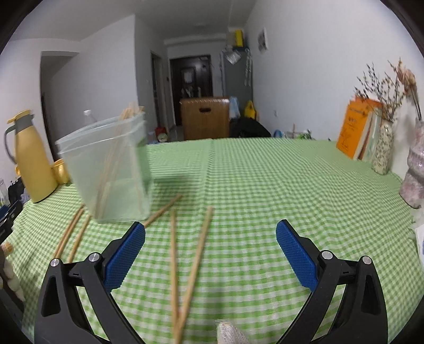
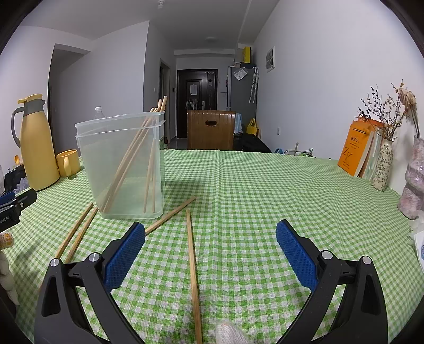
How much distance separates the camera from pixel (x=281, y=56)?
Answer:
1.419 m
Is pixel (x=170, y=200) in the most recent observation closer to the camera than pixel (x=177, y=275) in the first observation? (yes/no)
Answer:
no
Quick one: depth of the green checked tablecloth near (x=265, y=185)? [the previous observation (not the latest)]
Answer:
0.354 m
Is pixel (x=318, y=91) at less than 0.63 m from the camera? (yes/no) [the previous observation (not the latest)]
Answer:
no
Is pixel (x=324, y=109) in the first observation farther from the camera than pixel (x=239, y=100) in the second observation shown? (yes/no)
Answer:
no
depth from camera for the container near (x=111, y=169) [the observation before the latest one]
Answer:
0.220 m
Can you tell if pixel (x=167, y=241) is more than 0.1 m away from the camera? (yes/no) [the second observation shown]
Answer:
yes
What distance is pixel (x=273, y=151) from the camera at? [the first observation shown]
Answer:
0.526 m
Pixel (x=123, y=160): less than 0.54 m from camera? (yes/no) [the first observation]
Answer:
yes
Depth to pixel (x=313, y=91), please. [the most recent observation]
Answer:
0.972 m
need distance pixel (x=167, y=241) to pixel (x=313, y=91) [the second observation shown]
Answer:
1.374 m
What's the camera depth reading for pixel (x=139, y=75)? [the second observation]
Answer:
2.196 m
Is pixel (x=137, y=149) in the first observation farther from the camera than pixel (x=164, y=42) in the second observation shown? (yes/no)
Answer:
no
